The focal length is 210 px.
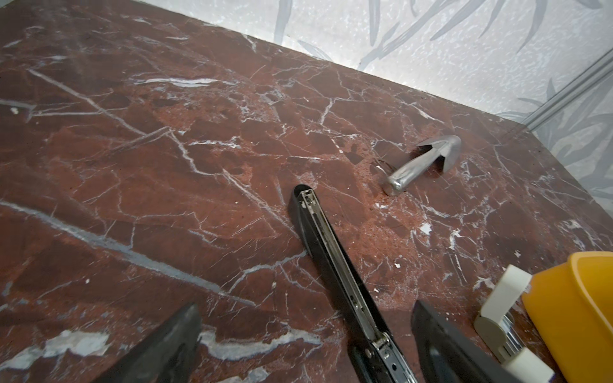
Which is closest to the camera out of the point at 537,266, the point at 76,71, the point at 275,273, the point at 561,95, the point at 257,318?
the point at 257,318

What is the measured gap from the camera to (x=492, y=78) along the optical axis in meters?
0.58

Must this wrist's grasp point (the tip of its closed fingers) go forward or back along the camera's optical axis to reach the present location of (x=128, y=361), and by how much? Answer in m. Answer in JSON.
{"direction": "back", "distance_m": 0.031}

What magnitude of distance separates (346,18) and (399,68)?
0.589 ft

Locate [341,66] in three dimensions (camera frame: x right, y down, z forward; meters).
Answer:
(0.079, -0.253, 0.471)

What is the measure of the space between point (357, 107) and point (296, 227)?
0.27 metres

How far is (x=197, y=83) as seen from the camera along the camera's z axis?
11.76 inches

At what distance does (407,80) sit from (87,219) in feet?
2.14

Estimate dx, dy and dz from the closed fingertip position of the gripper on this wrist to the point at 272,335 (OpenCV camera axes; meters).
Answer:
(-0.025, 0.054, 0.073)

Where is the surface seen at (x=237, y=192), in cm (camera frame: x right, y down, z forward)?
(-7.1, 0.2, 22.5)

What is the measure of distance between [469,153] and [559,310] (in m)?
0.29

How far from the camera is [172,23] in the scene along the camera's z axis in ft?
1.19

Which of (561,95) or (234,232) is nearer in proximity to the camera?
(234,232)

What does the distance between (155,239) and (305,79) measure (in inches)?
13.30

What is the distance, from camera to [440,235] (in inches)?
11.15

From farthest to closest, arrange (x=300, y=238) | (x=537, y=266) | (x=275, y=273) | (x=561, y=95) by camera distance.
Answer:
(x=561, y=95) > (x=537, y=266) > (x=300, y=238) > (x=275, y=273)

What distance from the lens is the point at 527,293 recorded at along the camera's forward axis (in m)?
0.25

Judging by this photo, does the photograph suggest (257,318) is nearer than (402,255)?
Yes

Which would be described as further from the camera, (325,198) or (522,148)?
(522,148)

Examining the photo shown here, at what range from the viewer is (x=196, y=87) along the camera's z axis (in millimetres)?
294

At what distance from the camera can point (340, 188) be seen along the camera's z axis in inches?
10.76

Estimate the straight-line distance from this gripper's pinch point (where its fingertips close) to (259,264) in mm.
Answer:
107

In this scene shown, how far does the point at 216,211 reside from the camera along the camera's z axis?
0.680 feet

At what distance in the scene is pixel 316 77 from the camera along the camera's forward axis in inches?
16.21

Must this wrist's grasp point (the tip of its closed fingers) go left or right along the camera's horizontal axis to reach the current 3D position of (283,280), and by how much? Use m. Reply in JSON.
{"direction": "left", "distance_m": 0.019}

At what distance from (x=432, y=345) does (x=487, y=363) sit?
2.0cm

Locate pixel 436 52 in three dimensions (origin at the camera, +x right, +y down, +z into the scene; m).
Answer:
(0.312, -0.309, 0.513)
